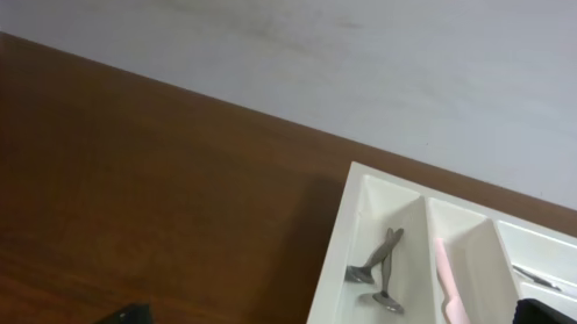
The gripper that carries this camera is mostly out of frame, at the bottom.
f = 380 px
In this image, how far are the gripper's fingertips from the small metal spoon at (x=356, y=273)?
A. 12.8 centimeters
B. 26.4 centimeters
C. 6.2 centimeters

B

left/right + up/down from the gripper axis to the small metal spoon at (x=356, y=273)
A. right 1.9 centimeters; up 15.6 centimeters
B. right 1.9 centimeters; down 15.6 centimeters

B

